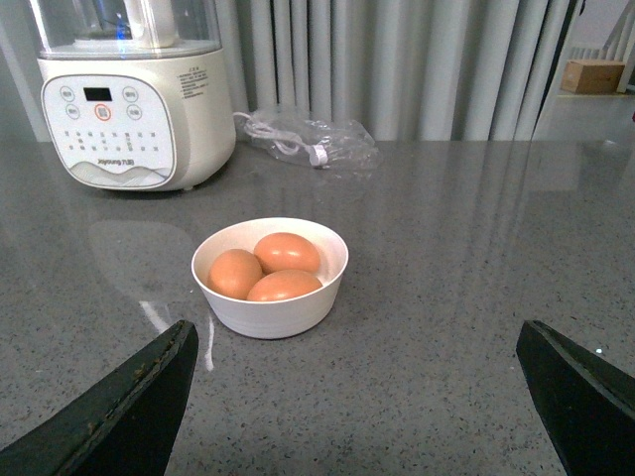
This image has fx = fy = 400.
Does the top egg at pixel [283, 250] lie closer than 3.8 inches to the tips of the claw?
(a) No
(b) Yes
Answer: (a) No
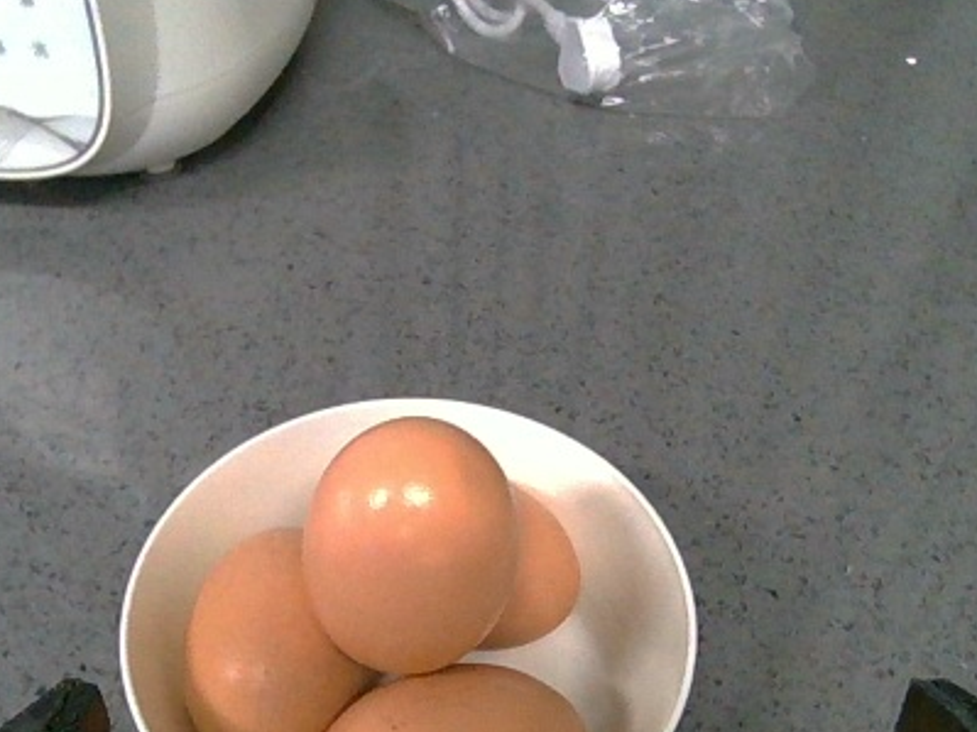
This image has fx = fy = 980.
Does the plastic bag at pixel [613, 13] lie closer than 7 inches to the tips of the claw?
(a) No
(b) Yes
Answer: (a) No
